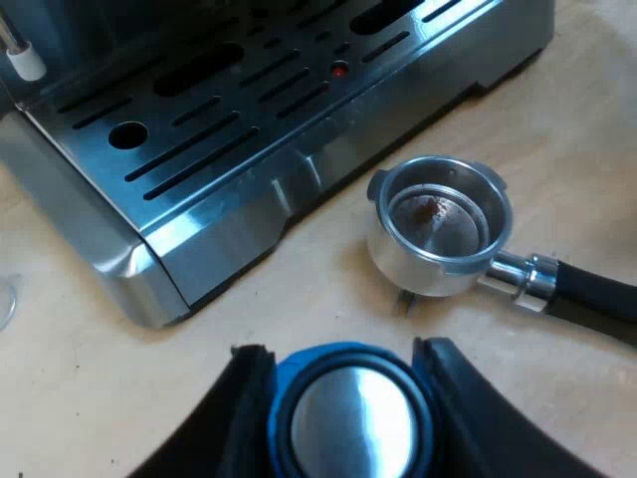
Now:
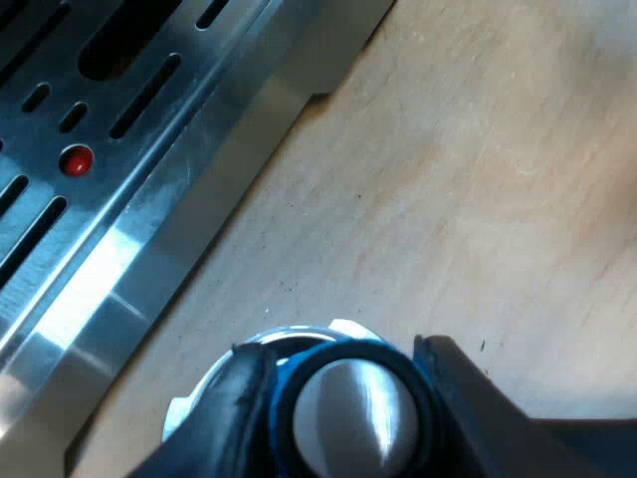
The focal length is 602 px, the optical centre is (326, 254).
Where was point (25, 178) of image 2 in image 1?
[308, 70]
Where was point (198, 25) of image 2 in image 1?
[423, 20]
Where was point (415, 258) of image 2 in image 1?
[519, 197]
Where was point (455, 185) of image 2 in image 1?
[556, 164]
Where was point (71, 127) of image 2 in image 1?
[339, 52]
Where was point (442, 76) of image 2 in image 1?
[561, 103]
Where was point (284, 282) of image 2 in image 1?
hidden
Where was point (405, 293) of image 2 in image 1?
hidden
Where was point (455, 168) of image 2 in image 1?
[558, 155]
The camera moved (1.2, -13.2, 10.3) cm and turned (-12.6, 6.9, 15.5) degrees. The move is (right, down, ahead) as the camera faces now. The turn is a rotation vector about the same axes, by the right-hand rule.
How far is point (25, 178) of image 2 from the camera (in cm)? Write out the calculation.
Same point in image 1: (308, 70)
Lens distortion: small
Corrected for the turn = (308, 70) rotated by (12.6, -6.9, -15.5) degrees = (156, -67)
Parallax in y = -67 - 178 = -245 px
Pixels from centre = -67 - 254 = -321 px
Depth = (focal length × move down - pixels from centre × move ahead) / parallax = (602 × (-13.2) - (-321) × 10.3) / (-245) = (-7946.4 - (-3306.3)) / (-245) = -4640.1 / (-245) = 18.9 cm
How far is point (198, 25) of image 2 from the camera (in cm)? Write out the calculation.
Same point in image 1: (423, 20)
Lens distortion: small
Corrected for the turn = (423, 20) rotated by (12.6, -6.9, -15.5) degrees = (265, -156)
Parallax in y = -156 - 25 = -181 px
Pixels from centre = -156 - 254 = -410 px
Depth = (focal length × move down - pixels from centre × move ahead) / parallax = (602 × (-13.2) - (-410) × 10.3) / (-181) = (-7946.4 - (-4223)) / (-181) = -3723.4 / (-181) = 20.6 cm
